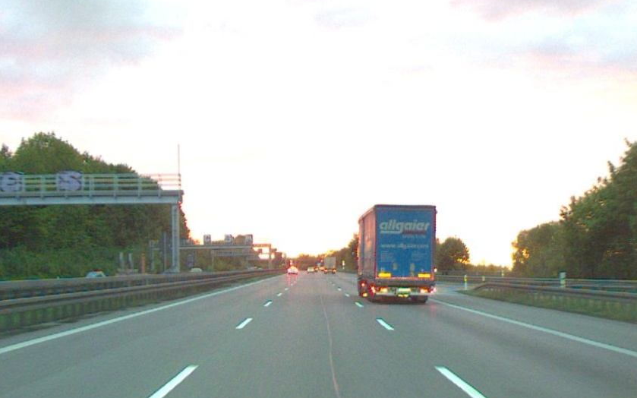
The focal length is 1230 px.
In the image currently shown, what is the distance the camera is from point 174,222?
7690 centimetres

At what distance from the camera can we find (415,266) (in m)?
50.7

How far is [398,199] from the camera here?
50.8 m

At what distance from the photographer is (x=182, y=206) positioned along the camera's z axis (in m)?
77.0

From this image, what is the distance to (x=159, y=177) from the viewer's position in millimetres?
77727

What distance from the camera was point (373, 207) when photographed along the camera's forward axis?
5084 cm

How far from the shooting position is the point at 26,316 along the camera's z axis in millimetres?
31325
